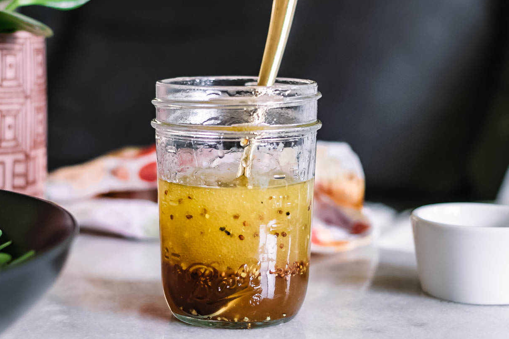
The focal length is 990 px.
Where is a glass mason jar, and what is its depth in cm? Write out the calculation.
Pixel: (236, 197)
Endpoints: (234, 326), (236, 78)
Size in pixels = sqrt((236 - 234)^2 + (326 - 78)^2) = 248 px
True size: about 10.3 cm
Distance from the camera = focal length * true size / size in pixels = 990 * 10.3 / 248 = 41.1 cm
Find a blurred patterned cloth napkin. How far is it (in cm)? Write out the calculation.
Pixel: (137, 209)
Endpoints: (46, 190), (387, 209)
Size in pixels = sqrt((387 - 46)^2 + (209 - 190)^2) = 342 px
True size: about 20.9 cm
Distance from the camera = focal length * true size / size in pixels = 990 * 20.9 / 342 = 60.5 cm
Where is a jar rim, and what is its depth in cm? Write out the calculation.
Pixel: (231, 92)
Endpoints: (155, 93), (320, 93)
Size in pixels = 320 - 155 = 165 px
True size: about 6.8 cm
Distance from the camera = focal length * true size / size in pixels = 990 * 6.8 / 165 = 40.8 cm
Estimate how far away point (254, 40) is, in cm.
75.3
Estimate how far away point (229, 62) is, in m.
0.759
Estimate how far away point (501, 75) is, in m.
0.713
